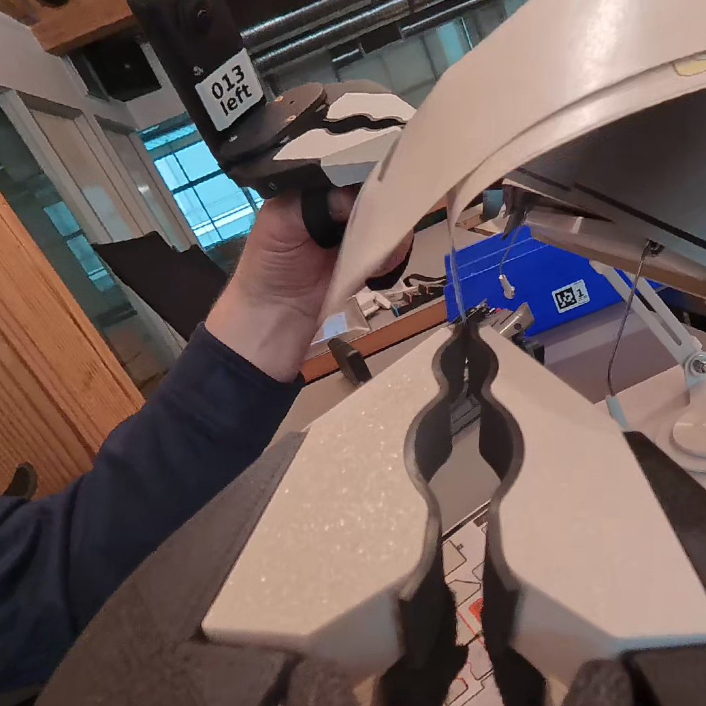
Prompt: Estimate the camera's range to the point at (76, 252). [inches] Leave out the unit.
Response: 184.6

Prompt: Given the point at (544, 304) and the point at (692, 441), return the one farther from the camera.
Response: point at (544, 304)

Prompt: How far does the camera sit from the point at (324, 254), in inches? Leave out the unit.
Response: 14.6

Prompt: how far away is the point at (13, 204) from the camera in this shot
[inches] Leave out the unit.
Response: 171.0

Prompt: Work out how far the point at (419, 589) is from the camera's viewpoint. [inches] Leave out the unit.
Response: 2.7

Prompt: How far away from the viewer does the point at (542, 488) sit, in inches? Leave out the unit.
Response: 3.1

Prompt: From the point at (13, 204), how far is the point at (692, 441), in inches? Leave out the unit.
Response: 189.0

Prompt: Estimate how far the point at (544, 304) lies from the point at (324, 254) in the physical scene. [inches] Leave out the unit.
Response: 14.5

